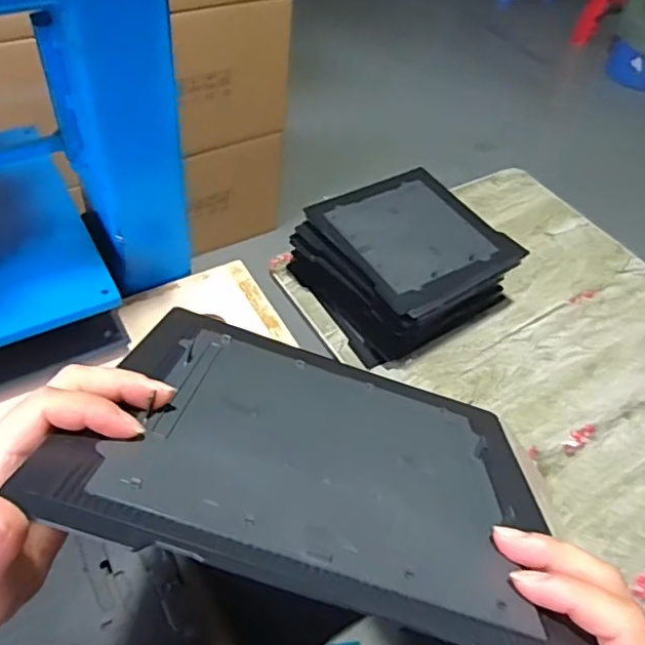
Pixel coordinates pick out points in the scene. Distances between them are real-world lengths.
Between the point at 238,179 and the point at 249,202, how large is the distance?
0.08 meters

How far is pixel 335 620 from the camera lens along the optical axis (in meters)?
0.58

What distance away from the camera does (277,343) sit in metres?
0.78

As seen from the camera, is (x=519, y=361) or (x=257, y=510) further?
(x=519, y=361)

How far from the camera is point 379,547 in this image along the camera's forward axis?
258 millimetres

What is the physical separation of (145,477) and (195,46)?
1299 mm

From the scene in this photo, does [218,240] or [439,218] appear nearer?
[439,218]

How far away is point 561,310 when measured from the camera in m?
0.97

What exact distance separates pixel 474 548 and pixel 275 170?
1.54 metres

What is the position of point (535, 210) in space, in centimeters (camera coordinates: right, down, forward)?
(38.6, -20.3, 111.5)

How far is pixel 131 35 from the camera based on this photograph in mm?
574

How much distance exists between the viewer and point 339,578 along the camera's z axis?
0.24 meters

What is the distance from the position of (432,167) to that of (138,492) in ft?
7.99

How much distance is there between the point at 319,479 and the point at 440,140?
2.50m

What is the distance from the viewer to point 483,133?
2.68m

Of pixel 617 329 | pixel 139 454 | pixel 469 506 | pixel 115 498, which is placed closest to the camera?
pixel 115 498

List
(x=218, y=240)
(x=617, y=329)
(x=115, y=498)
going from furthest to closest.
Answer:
(x=218, y=240), (x=617, y=329), (x=115, y=498)

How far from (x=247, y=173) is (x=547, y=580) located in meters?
1.57

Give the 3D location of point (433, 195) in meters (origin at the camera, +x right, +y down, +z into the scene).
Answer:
(0.169, -0.195, 0.934)

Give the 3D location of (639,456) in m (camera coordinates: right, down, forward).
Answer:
(0.412, 0.175, 0.813)

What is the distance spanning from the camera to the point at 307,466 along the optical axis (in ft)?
0.97

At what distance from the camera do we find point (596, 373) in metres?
0.89

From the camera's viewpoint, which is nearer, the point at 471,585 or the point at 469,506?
the point at 471,585
